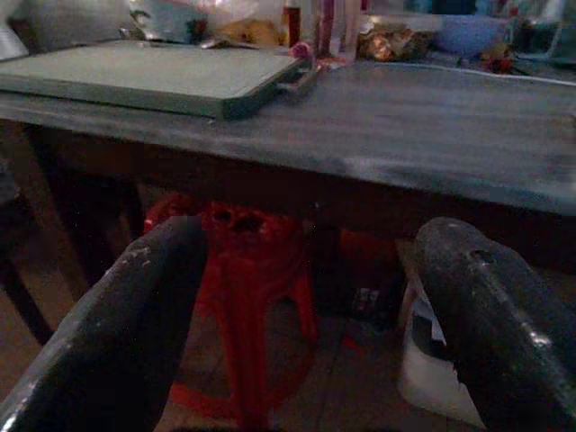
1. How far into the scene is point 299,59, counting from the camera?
20.5 in
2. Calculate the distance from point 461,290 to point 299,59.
19.9 in
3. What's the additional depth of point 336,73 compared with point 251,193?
6.4 in
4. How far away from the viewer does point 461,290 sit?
3.0 in
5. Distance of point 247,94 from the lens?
14.7 in
